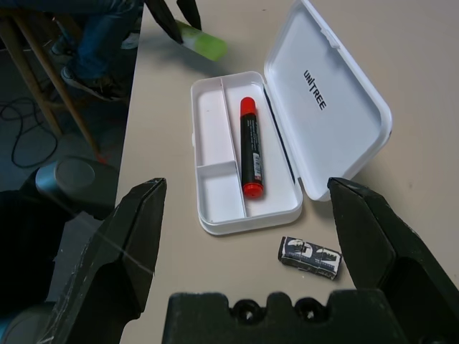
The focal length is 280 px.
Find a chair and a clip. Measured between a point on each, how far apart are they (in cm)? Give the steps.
Chair: at (47, 66), depth ≈ 105.2 cm
Clip: at (308, 256), depth ≈ 18.6 cm
Gap across the image ≈ 85.4 cm
Depth gap = 105.2 - 18.6 = 86.6 cm
Distance = √(gap across the image² + depth gap²) = √(85.4² + 86.6²) = 121.6 cm
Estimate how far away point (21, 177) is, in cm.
122.4
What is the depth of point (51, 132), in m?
1.38
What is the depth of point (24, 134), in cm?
140.0
